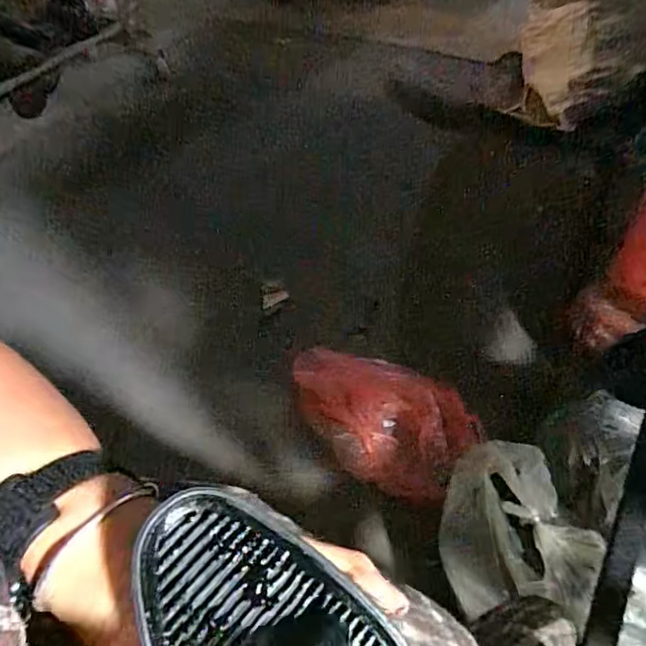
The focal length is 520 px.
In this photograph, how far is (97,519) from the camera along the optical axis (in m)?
0.26

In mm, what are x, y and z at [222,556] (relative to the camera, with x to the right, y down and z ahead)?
(-43, 101, 231)

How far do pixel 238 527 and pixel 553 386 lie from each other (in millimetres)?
771

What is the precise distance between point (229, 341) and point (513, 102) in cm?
108.3

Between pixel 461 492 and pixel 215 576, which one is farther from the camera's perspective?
pixel 461 492

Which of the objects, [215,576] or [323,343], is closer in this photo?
[215,576]

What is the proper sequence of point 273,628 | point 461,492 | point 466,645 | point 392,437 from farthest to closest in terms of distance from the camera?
1. point 392,437
2. point 461,492
3. point 466,645
4. point 273,628

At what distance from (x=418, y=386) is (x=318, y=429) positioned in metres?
0.18

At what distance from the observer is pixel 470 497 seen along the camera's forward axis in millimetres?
676

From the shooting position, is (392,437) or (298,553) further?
(392,437)

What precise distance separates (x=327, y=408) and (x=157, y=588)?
67.7cm

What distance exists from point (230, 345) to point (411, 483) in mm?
387

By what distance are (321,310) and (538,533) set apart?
491 mm

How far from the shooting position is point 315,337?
94.9 centimetres

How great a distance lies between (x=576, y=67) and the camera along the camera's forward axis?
4.406ft

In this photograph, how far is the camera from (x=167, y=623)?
21.7 cm

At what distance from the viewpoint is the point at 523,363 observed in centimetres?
87.6

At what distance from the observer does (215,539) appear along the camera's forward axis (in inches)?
9.14

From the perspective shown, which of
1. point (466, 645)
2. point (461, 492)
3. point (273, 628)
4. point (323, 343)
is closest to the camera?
point (273, 628)

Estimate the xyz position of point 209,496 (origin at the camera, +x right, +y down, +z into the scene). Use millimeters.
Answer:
(-50, 76, 234)

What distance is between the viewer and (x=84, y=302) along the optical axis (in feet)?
3.03

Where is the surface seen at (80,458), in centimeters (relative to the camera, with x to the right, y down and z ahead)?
(-13.1, 7.3, 29.0)

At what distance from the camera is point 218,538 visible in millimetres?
233
